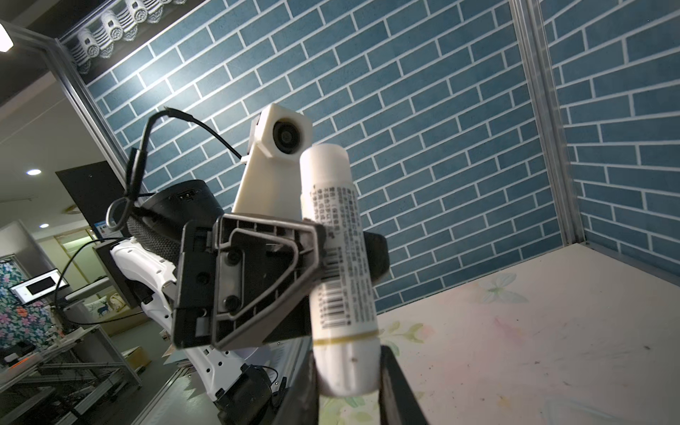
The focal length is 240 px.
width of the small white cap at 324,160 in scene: 2.2 centimetres.
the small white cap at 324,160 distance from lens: 10.3 centimetres.
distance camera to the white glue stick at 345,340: 8.1 centimetres.
